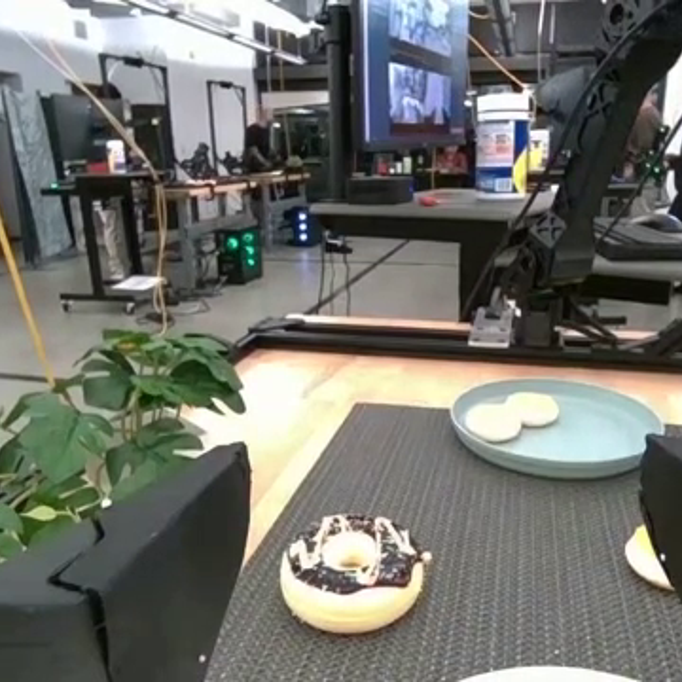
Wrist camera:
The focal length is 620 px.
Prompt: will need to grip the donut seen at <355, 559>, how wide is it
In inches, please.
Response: 3.2in

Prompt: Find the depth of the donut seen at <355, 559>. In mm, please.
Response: 353mm

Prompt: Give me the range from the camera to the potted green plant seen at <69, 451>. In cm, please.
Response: 34.7cm

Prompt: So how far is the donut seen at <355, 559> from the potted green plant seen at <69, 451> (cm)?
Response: 17.4cm

